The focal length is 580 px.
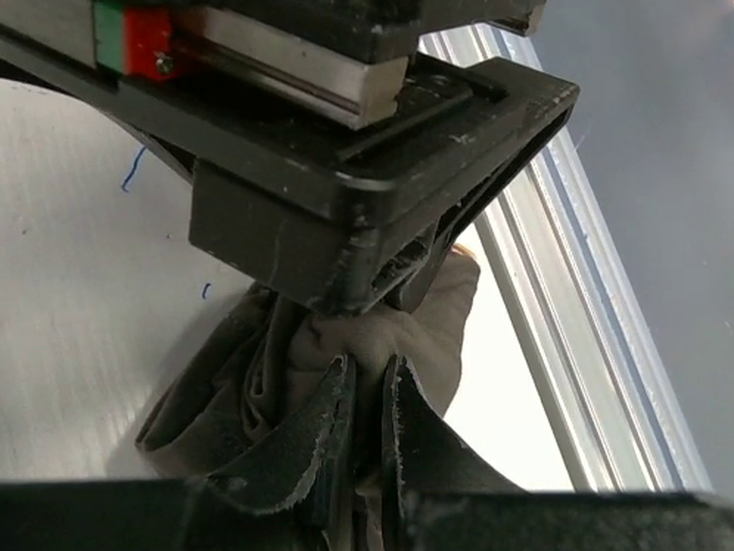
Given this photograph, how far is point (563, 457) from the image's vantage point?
245mm

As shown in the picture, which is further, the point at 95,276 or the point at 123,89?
the point at 95,276

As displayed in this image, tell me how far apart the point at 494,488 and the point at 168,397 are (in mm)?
112

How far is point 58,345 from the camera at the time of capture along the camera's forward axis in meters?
0.153

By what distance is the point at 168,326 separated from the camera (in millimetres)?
170

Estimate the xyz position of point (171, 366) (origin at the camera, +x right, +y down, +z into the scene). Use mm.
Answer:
(-55, 26, 167)

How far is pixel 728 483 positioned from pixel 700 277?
0.126 meters

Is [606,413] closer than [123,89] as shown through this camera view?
No

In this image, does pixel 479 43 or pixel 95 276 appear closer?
pixel 95 276

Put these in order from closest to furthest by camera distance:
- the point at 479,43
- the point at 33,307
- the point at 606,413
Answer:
the point at 33,307
the point at 606,413
the point at 479,43

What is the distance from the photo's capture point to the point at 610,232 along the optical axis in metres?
0.308

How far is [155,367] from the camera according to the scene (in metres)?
0.164

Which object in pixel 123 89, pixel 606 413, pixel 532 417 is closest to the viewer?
pixel 123 89

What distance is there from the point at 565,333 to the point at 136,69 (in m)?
0.238

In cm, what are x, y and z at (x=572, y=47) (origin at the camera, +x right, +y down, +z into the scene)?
(12.8, -14.2, 34.6)

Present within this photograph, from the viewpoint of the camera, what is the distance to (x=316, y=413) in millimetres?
104

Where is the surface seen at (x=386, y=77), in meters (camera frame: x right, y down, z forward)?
(0.002, -0.021, 0.060)

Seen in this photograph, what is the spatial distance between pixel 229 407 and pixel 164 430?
0.018 meters

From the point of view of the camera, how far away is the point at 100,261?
0.165 m

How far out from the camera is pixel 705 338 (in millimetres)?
331

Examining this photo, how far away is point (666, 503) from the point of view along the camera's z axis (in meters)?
0.032

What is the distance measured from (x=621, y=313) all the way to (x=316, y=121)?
0.878 ft
